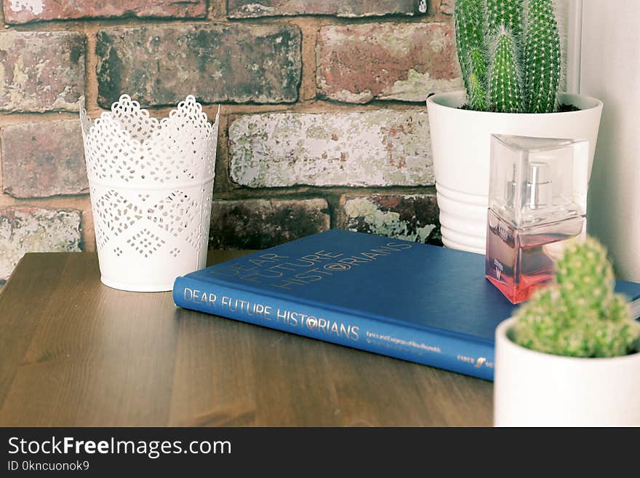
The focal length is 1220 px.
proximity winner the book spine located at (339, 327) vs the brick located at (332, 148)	the book spine
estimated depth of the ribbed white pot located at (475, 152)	102.3 cm
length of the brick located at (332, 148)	19.9 cm
